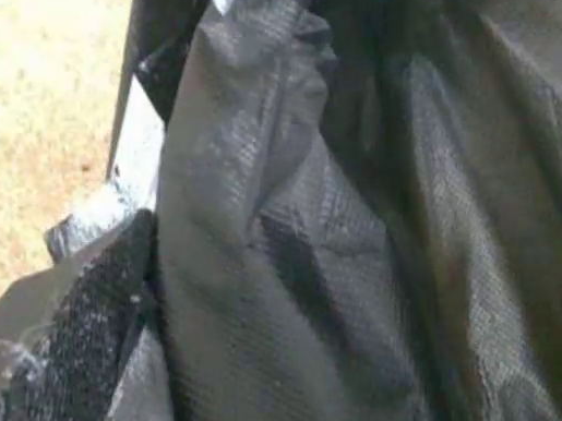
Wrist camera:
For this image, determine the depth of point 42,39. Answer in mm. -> Approximately 437 mm.
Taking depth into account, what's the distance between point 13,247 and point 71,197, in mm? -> I'd say 45 mm.
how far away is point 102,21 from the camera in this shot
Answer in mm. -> Around 449 mm.
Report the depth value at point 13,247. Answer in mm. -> Point 13,247 sits about 390 mm away.
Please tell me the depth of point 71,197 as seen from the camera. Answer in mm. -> About 403 mm from the camera.
